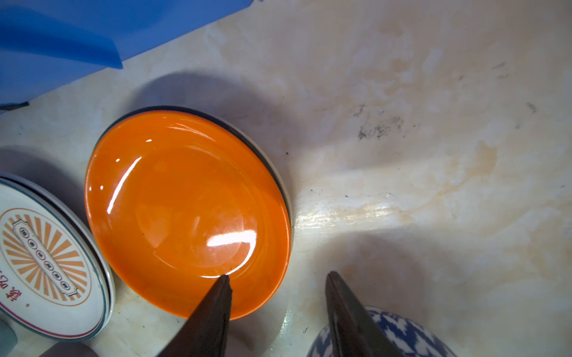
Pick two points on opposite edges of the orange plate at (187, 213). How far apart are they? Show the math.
Actual size ≈ 14.9 cm
Opposite edges: (105, 133), (270, 297)
Apparent size = √((270 − 105)² + (297 − 133)²) = 233 px
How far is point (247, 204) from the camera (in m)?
0.144
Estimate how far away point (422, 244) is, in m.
0.142
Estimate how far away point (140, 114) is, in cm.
12.0
